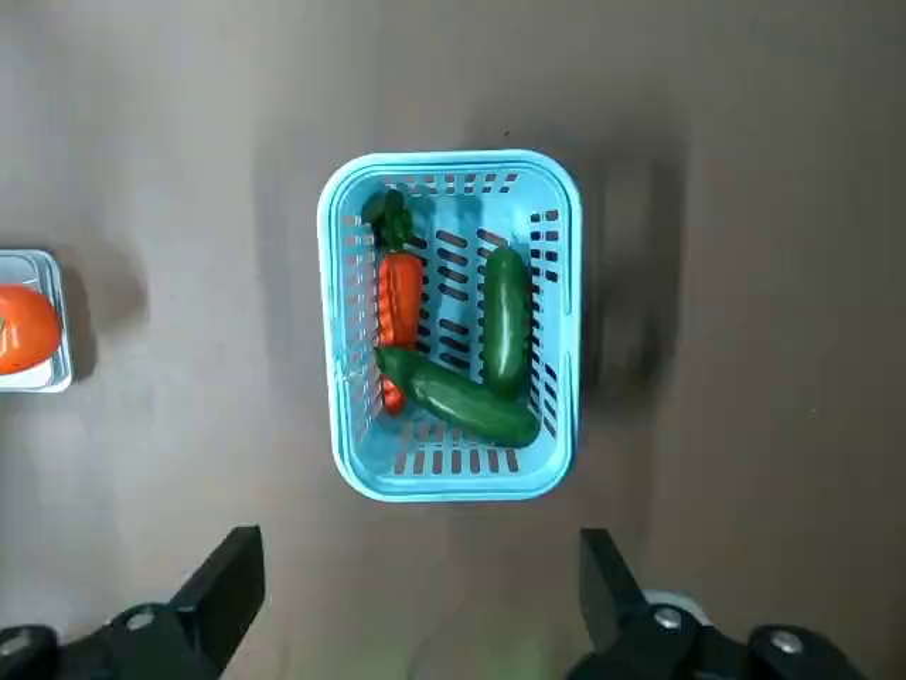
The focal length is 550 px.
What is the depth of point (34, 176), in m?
0.548
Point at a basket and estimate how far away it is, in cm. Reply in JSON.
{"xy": [476, 201], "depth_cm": 55.1}
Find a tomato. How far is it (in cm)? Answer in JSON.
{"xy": [30, 326], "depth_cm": 49.1}
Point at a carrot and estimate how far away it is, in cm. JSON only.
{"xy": [401, 268], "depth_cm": 52.7}
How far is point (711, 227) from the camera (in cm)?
55.6
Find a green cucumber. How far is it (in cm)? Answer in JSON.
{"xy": [445, 393], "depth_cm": 51.0}
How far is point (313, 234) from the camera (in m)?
0.559
